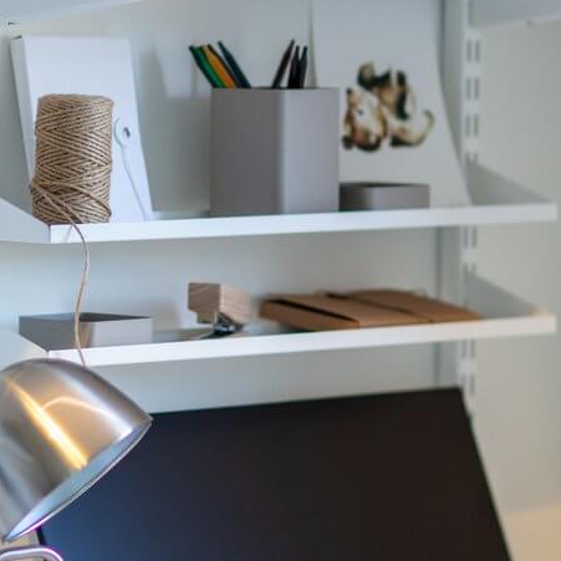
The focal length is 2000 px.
Q: Grasp planning: width of the pen holder in meters? Digits only.
A: 0.13
Q: What is the real-world size of the gray storage box at <88, 330> at its longest in meters? Digits only.
A: 0.12
Q: How much is the distance from the gray storage box at <88, 330> to the pen holder at <274, 152> in meters? Digits only.
A: 0.25
Q: Please tell me the depth of the pen holder as seen from the camera. Answer in meters. Digits only.
A: 1.93
